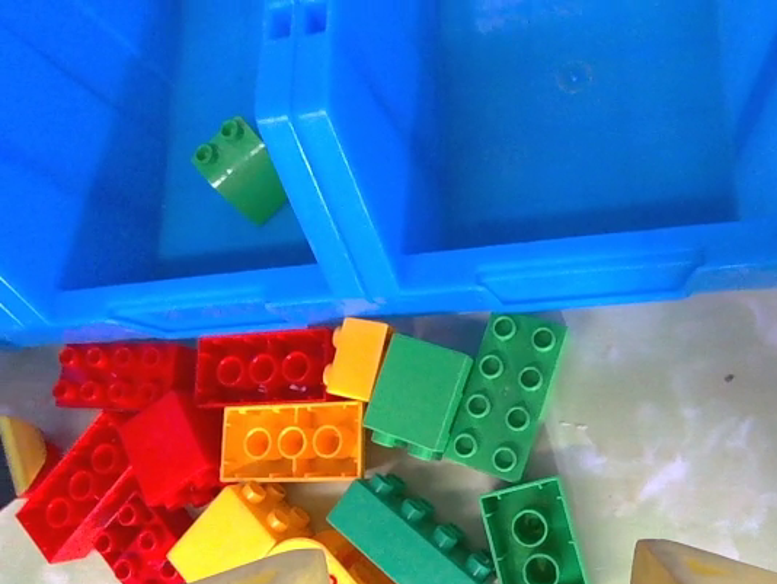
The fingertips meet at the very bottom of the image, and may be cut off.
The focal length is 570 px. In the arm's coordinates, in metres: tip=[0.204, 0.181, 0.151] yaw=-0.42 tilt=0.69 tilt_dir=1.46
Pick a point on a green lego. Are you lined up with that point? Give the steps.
Green lego: at (234, 160)
Where the gripper would land if lowered vertically: (560, 517)
Offset right in the image ≈ -0.136 m
Offset up in the image ≈ 0.158 m
Image right, in the arm's axes = (cos(yaw), sin(yaw)) = (cos(-0.42), sin(-0.42)) = (0.913, -0.408)
Image up, in the arm's axes = (-sin(yaw), cos(yaw)) = (0.408, 0.913)
Move = offset right * image right + offset up * image up = -0.136 * (0.913, -0.408) + 0.158 * (0.408, 0.913) = (-0.060, 0.200) m
New position = tip + move = (0.204, 0.181) + (-0.060, 0.200) = (0.144, 0.381) m
Length of the move = sqrt((-0.060)^2 + 0.200^2) = 0.209 m
Lined up (within 0.02 m)? 0.209 >= 0.02, so no
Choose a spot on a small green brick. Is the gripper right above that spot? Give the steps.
Small green brick: at (422, 377)
Where the gripper would land if lowered vertically: (560, 517)
Offset right in the image ≈ -0.048 m
Offset up in the image ≈ 0.053 m
Image right, in the arm's axes = (cos(yaw), sin(yaw)) = (cos(-0.42), sin(-0.42)) = (0.913, -0.408)
Image up, in the arm's axes = (-sin(yaw), cos(yaw)) = (0.408, 0.913)
Move = offset right * image right + offset up * image up = -0.048 * (0.913, -0.408) + 0.053 * (0.408, 0.913) = (-0.022, 0.068) m
New position = tip + move = (0.204, 0.181) + (-0.022, 0.068) = (0.182, 0.249) m
Length of the move = sqrt((-0.022)^2 + 0.068^2) = 0.071 m
Lined up (within 0.02 m)? 0.071 >= 0.02, so no
